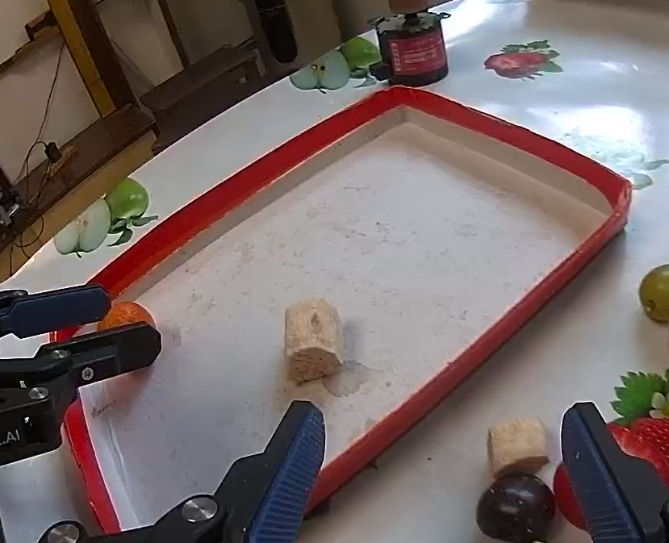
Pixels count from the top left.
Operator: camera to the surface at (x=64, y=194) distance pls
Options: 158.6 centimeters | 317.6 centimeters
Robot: 158.6 centimeters
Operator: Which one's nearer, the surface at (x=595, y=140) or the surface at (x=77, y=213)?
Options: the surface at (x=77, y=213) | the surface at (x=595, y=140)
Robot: the surface at (x=595, y=140)
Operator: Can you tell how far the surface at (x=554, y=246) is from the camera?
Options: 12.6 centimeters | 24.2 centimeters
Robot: 24.2 centimeters
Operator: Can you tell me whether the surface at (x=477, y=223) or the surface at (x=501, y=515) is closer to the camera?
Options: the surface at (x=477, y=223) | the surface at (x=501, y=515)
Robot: the surface at (x=501, y=515)
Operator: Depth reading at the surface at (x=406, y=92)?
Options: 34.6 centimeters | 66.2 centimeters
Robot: 34.6 centimeters
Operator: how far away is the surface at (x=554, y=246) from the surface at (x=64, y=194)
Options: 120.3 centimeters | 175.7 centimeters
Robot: 175.7 centimeters
